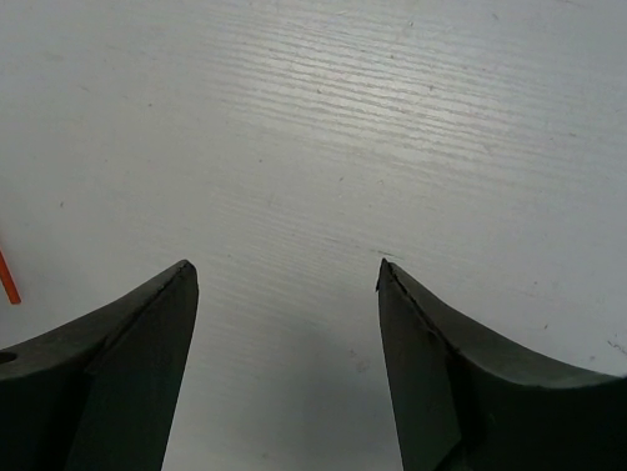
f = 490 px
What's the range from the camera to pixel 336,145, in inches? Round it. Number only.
9
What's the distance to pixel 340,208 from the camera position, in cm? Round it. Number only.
24
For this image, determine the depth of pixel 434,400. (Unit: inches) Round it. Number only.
3
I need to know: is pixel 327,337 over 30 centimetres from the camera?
No.
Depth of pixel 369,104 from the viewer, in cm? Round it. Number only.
23
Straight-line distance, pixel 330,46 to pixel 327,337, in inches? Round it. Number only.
6
